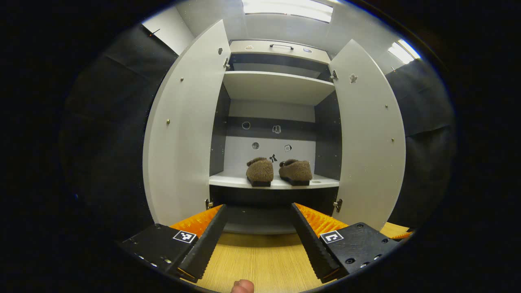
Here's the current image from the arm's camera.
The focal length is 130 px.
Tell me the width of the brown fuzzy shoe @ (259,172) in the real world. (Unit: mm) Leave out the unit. 82
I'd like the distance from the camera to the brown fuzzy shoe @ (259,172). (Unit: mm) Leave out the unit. 365
